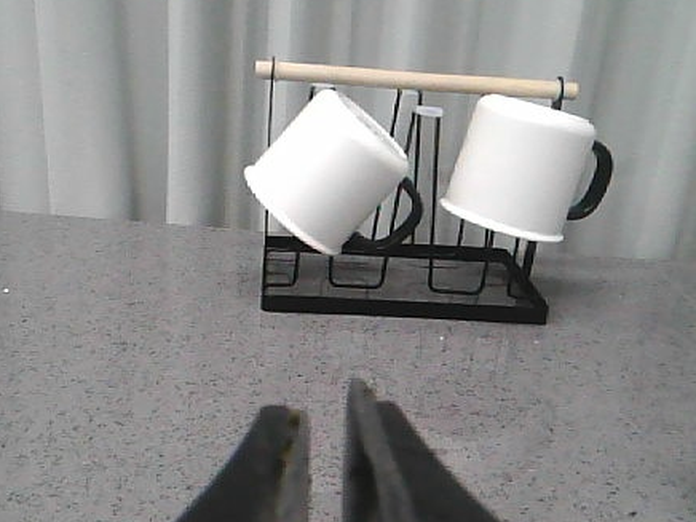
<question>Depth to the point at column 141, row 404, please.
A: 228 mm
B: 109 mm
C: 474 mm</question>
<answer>C: 474 mm</answer>
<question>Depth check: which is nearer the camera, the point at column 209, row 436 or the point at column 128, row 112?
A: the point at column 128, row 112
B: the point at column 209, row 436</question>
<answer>B: the point at column 209, row 436</answer>
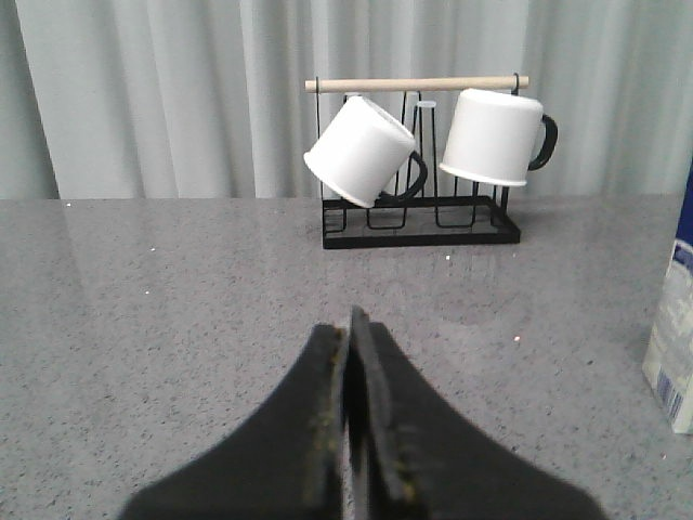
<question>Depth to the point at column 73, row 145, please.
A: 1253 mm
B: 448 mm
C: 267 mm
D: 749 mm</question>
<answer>D: 749 mm</answer>
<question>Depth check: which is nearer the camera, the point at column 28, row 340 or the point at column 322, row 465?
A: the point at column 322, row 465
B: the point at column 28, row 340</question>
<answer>A: the point at column 322, row 465</answer>
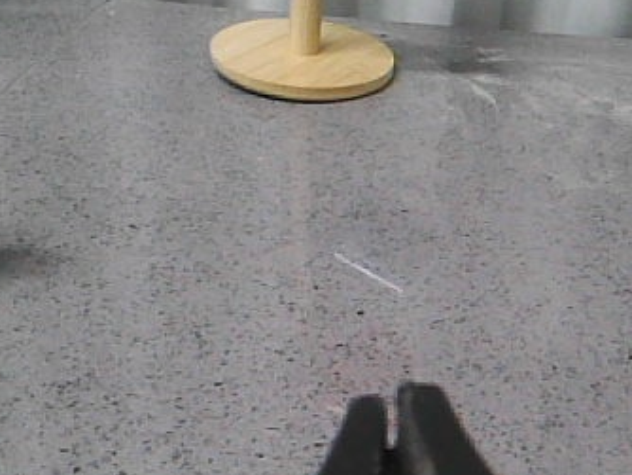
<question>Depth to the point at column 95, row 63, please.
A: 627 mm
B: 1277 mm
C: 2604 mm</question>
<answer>A: 627 mm</answer>
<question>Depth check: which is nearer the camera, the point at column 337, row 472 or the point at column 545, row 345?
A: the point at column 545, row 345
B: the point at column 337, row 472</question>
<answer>B: the point at column 337, row 472</answer>
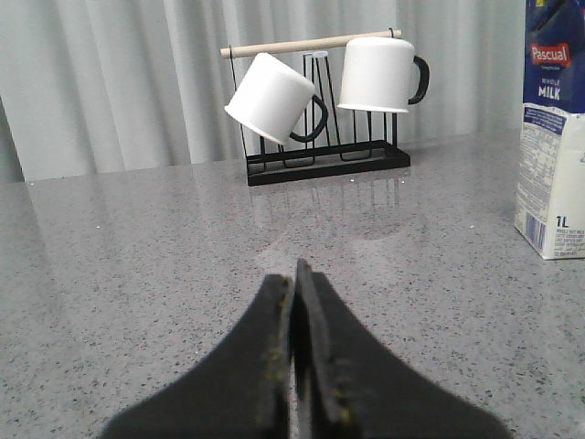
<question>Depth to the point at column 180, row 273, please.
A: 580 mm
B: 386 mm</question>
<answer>B: 386 mm</answer>
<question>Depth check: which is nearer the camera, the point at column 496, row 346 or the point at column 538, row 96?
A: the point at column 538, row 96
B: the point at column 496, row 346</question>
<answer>B: the point at column 496, row 346</answer>
